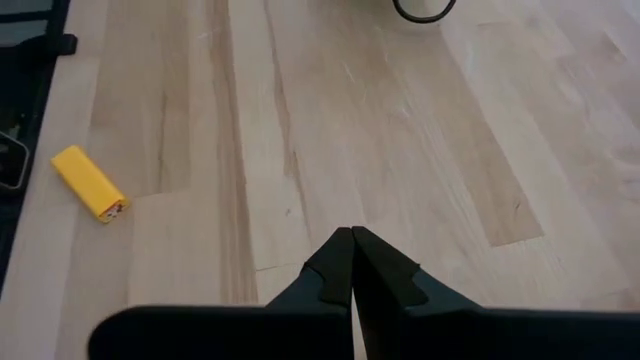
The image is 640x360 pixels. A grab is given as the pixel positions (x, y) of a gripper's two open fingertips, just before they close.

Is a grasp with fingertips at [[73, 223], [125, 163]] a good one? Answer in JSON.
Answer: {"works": true}

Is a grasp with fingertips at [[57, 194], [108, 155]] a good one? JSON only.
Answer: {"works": true}

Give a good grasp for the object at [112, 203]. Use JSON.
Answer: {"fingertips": [[67, 203], [117, 166]]}

